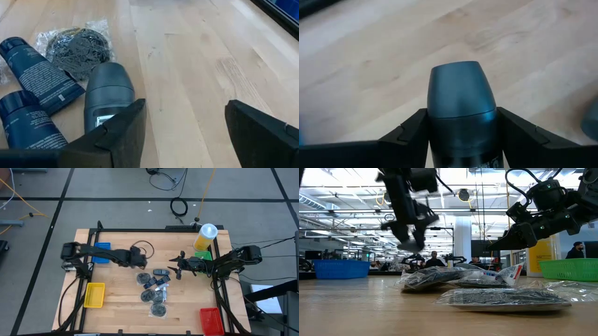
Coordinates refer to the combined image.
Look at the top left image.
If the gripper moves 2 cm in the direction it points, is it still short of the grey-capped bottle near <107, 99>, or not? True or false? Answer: True.
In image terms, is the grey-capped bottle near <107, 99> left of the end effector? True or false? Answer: True.
